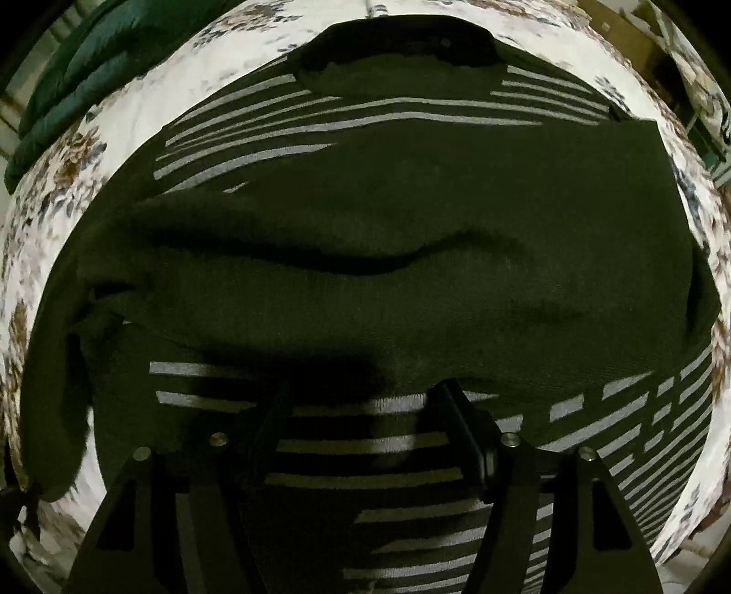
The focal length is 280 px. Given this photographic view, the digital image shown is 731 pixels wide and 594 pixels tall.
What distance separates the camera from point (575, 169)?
11.1 cm

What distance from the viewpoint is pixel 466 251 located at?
10.7 centimetres

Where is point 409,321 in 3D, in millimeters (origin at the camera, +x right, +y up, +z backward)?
(18, -5, -108)

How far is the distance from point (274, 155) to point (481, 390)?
6.10 inches

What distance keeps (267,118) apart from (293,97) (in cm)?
2.3

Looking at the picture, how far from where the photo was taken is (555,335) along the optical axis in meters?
0.10

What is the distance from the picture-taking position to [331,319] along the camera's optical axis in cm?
10.9

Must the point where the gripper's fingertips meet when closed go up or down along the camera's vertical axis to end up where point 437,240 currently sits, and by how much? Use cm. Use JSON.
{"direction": "up", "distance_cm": 6.5}

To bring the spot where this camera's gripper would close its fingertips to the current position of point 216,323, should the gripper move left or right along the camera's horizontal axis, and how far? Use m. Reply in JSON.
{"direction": "left", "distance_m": 0.067}

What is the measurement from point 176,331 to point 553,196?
0.660 ft

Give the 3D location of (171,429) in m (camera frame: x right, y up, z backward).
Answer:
(-0.106, -0.066, -0.117)

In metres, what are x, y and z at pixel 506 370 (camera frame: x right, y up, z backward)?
(0.059, -0.025, -0.104)

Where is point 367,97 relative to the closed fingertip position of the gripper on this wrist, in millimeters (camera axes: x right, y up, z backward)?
(1, 162, -1)

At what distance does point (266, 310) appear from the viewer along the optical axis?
4.35 inches

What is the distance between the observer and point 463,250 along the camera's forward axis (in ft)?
0.35

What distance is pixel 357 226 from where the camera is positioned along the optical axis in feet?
0.36

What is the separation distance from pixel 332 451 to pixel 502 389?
7.9cm

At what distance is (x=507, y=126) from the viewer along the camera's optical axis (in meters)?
0.12

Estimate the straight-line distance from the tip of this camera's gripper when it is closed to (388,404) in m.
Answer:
0.02

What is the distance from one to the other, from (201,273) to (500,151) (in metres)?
0.16

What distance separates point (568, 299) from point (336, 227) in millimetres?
109

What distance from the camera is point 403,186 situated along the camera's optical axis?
0.381 feet
